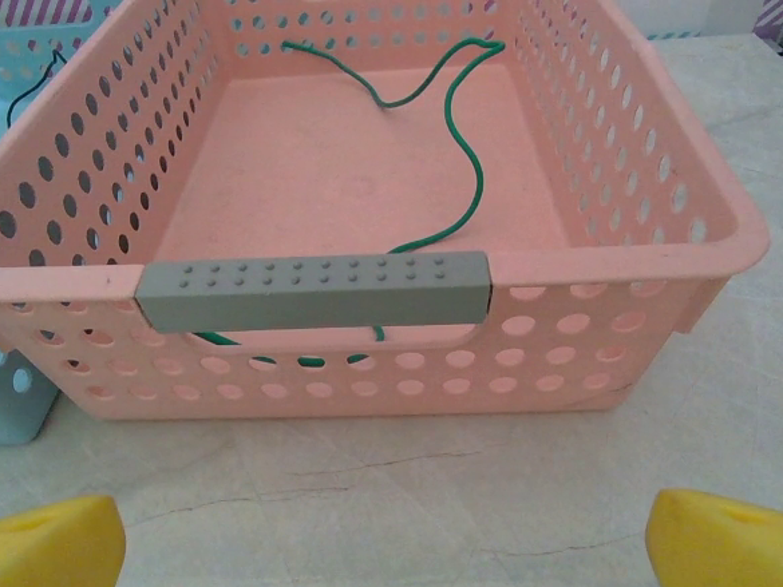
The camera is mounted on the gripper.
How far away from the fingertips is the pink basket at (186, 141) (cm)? The straight-line distance between the gripper tips and the pink basket at (186, 141) is 26.2 centimeters.
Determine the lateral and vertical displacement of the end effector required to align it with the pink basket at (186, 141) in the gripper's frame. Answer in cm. The alignment correction needed for the pink basket at (186, 141) in gripper coordinates is 10.7 centimeters to the left and 3.5 centimeters up.
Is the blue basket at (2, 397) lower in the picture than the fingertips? No.
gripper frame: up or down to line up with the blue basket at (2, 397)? To aim directly at the blue basket at (2, 397), the end effector must shift, in its own frame, down.
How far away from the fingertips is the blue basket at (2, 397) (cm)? The straight-line distance between the gripper tips and the blue basket at (2, 397) is 14.7 centimeters.
